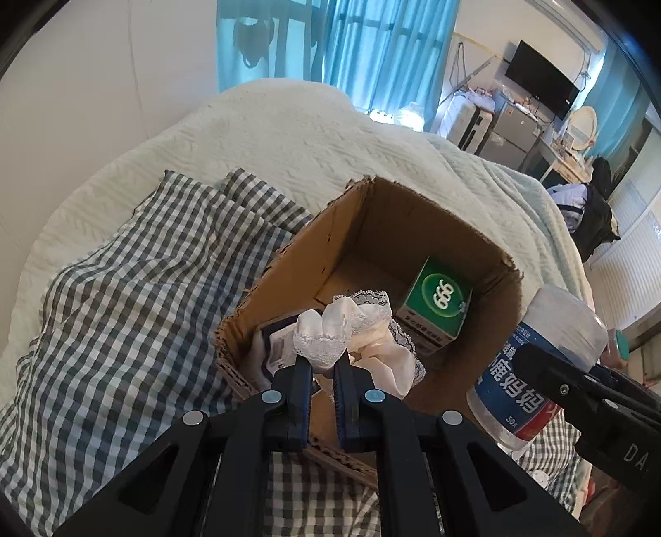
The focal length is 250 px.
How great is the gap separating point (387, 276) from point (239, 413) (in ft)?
1.100

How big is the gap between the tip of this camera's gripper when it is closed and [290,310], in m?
0.140

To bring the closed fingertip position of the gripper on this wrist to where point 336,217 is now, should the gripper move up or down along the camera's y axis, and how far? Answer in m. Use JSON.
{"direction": "up", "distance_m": 0.102}

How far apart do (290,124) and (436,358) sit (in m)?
0.533

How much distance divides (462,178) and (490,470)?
27.21 inches

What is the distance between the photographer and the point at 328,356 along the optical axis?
0.104 metres

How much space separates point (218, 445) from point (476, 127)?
214.5 centimetres

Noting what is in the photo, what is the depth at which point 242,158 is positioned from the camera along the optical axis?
397mm

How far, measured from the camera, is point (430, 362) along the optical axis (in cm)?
31.4

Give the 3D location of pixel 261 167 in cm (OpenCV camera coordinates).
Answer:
(-10.5, -20.0, 40.3)

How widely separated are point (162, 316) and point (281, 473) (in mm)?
198

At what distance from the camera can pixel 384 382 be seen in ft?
0.370

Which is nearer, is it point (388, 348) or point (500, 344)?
point (388, 348)

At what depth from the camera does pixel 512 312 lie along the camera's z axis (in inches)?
8.64

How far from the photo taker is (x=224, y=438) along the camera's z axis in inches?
2.47

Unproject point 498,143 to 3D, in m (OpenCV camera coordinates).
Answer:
(1.390, -1.098, 1.416)

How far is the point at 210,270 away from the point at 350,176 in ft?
1.017

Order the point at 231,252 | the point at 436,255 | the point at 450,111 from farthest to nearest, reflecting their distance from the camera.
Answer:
the point at 450,111, the point at 231,252, the point at 436,255

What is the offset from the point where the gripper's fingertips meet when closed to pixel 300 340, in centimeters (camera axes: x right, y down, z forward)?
(-0.9, -1.0, -2.3)

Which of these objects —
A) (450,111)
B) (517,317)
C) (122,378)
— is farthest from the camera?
(450,111)

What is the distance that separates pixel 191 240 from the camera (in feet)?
0.987

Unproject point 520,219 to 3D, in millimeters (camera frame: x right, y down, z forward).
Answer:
(530, -169, 509)

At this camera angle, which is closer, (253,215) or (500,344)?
(500,344)

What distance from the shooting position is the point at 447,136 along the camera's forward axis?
1556 millimetres

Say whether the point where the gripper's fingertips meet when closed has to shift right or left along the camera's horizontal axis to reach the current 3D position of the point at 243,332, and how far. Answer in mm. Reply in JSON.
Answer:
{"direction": "left", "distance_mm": 60}

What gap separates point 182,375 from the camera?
20.7cm

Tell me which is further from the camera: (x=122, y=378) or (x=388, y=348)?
(x=122, y=378)
